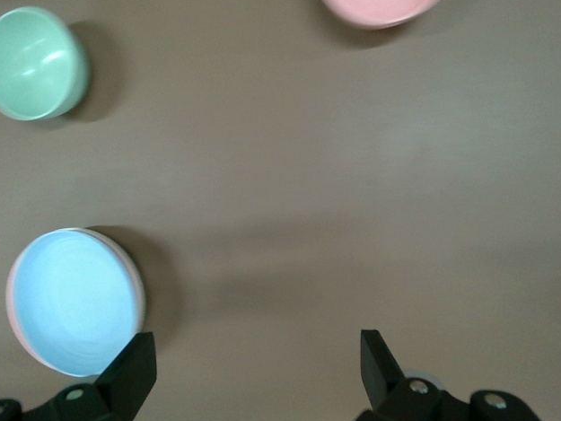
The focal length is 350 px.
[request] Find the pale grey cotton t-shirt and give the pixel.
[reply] Not visible
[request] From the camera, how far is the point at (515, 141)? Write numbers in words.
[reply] Thirty-nine centimetres
